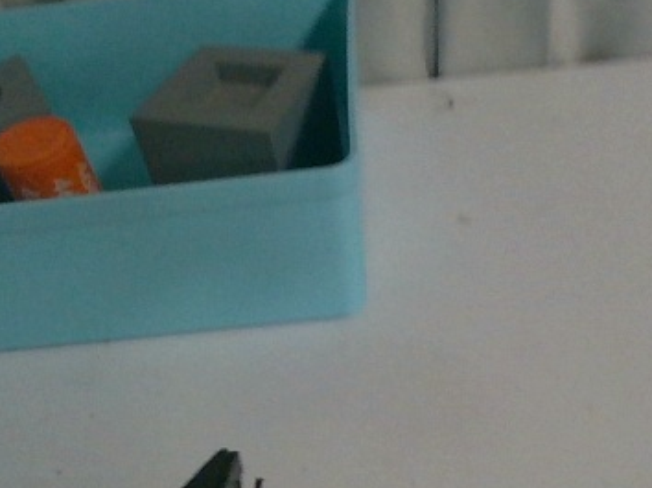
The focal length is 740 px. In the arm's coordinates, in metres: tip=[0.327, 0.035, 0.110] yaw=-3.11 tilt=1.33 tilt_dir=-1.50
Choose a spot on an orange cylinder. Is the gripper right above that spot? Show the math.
Orange cylinder: pixel (39, 157)
Where the gripper would land: below the image
Error right in the image ≈ -0.202 m
Error up in the image ≈ 0.269 m
Image right, in the arm's axes = (cos(yaw), sin(yaw)) = (cos(-3.11), sin(-3.11)) = (-1.000, -0.032)
Image up, in the arm's axes = (-sin(yaw), cos(yaw)) = (0.032, -1.000)
Move = error right × image right + error up × image up = -0.202 × (-1.000, -0.032) + 0.269 × (0.032, -1.000) = (0.211, -0.263) m
Target = tip + move = (0.327, 0.035) + (0.211, -0.263) = (0.538, -0.228) m
Distance to move = √(0.211² + (-0.263)²) = 0.337 m
Lined up (within 0.02 m)? 0.337 ≥ 0.02, so no
